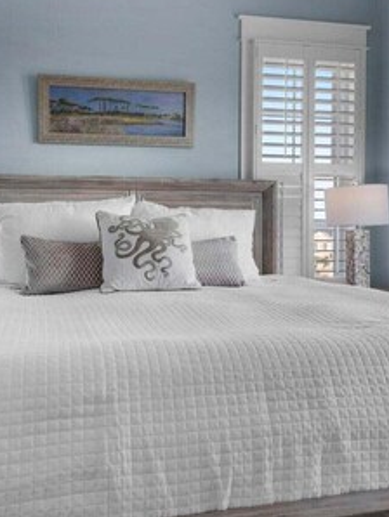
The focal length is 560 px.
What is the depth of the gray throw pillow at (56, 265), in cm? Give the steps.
Edge pixels: (24, 263), (102, 263)
Real span ≈ 35.5 cm
Apparent span = 102 − 24 = 78 px
Distance = focal length × real span / apparent span = 560 × 35.5 / 78 = 254.9 cm
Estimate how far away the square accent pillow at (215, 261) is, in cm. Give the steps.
Edge pixels: (193, 261), (239, 261)
Real span ≈ 23.0 cm
Apparent span = 239 − 193 = 46 px
Distance = focal length × real span / apparent span = 560 × 23.0 / 46 = 280.0 cm
